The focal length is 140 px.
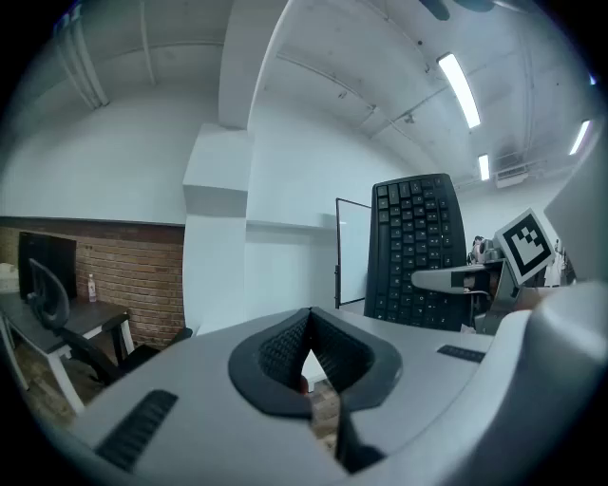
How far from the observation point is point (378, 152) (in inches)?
76.99

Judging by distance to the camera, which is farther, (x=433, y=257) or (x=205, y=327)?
(x=205, y=327)

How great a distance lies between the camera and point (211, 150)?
31.44 inches

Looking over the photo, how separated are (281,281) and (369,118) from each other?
247.9 centimetres

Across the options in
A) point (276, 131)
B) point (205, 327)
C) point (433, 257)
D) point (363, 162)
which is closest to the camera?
point (433, 257)

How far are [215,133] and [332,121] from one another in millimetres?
1528

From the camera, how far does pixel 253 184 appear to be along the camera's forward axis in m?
1.086

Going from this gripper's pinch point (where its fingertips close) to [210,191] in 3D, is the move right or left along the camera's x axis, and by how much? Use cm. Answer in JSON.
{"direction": "left", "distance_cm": 62.9}

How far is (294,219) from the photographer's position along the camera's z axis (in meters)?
1.208

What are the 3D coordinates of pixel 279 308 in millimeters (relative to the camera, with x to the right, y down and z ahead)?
(-240, 617, 1213)

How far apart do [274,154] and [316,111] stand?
1067mm

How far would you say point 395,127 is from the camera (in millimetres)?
1687

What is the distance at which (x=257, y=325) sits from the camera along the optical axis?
81 mm

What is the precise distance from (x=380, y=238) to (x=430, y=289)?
114 mm

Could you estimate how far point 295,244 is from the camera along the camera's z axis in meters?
1.352

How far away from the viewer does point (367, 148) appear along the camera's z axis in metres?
1.835

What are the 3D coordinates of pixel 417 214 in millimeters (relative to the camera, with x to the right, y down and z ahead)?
(177, -41, 193)

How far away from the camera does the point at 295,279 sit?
131.0 cm

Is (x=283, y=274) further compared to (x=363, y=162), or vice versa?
(x=363, y=162)

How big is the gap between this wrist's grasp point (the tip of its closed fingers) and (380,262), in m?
0.168

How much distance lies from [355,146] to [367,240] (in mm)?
1353

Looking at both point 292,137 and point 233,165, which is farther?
point 292,137

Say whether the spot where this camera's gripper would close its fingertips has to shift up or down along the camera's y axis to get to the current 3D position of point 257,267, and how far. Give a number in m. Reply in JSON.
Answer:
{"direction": "down", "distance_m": 0.182}

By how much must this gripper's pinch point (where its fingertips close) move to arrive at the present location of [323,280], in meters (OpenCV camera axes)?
(0.167, 0.360, 1.311)

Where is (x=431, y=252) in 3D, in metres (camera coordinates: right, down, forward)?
(0.187, 0.018, 0.174)

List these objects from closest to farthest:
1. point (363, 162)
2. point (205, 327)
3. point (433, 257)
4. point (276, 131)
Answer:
point (433, 257) < point (205, 327) < point (276, 131) < point (363, 162)

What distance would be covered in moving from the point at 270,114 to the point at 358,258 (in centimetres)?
177.0
